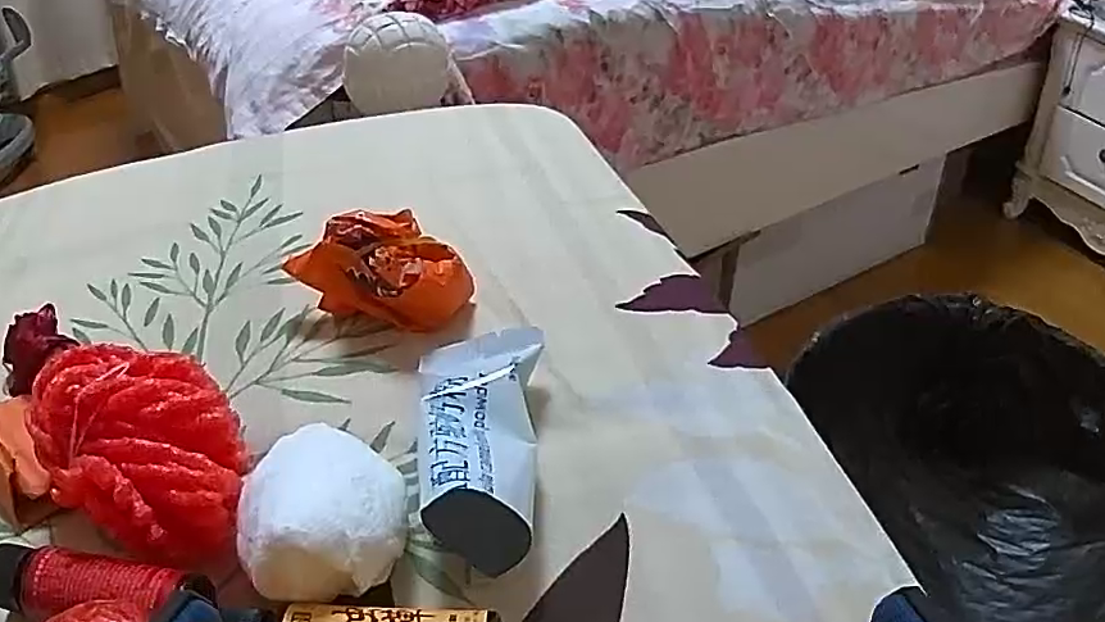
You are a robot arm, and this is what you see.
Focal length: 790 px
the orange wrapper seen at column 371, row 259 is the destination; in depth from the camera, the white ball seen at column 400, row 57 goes closer
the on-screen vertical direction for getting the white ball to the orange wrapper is down
